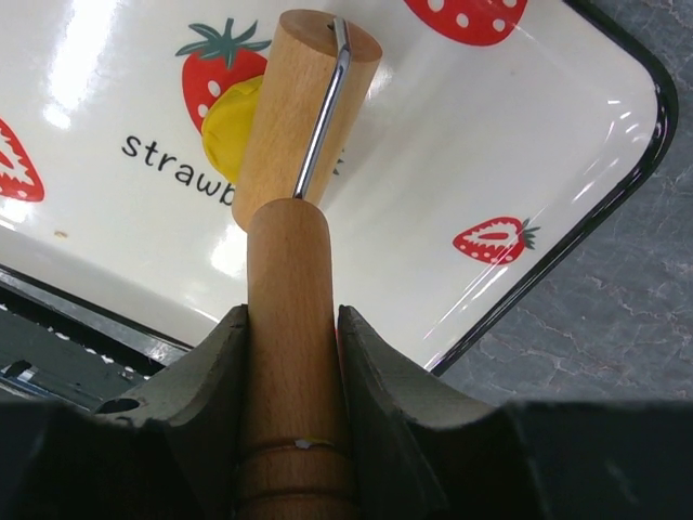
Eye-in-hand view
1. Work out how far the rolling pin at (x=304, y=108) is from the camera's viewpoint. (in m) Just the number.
0.173
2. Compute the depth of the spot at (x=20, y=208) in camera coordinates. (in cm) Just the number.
24.4
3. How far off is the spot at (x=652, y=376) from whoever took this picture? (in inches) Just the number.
13.6
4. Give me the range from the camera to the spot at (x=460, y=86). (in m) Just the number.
0.229
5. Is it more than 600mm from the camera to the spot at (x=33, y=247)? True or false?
false
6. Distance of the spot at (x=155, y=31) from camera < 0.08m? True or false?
false
